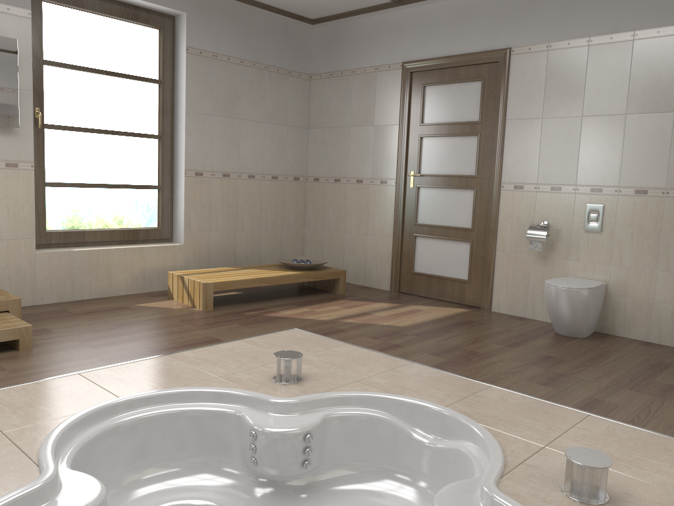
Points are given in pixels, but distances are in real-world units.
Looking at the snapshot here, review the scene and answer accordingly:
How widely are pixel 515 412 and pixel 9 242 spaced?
3626 mm

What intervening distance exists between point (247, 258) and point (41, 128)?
7.18 feet

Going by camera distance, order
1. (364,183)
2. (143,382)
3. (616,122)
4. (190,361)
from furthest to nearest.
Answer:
(364,183) → (616,122) → (190,361) → (143,382)

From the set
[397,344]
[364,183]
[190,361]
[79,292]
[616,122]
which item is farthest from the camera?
[364,183]

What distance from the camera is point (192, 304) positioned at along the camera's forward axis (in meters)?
4.57

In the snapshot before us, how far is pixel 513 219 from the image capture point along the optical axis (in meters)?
4.71

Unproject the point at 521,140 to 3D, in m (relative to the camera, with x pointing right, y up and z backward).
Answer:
(1.46, 0.89, -4.62)

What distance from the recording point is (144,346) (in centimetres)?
346

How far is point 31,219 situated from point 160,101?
1542 mm

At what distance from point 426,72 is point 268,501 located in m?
3.94

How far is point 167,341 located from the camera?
358 centimetres

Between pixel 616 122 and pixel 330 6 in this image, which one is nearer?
pixel 616 122

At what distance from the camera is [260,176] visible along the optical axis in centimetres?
583

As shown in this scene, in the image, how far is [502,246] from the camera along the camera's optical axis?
4.79 meters

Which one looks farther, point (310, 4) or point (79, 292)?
point (310, 4)

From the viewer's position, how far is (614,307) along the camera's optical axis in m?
4.22

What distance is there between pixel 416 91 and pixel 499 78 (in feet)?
2.72

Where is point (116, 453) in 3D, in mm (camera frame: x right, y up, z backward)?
(-949, -864, -2516)

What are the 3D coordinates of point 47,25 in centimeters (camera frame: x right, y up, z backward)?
(-219, 172, -441)

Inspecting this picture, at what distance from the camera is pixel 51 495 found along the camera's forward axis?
190cm

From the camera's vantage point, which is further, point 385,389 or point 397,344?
point 397,344

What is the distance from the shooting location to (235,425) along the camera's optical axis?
2.69 m

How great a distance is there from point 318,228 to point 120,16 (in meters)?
2.72
